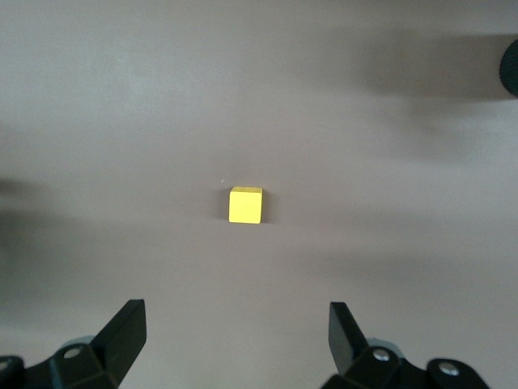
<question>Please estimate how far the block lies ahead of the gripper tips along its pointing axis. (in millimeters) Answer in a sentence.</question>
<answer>In the pointing direction, the distance still to close between the jaws and the block is 326mm.</answer>
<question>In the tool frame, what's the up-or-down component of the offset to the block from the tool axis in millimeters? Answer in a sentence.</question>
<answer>In the gripper's own frame, the block's up/down displacement from the approach line is 7mm up.</answer>
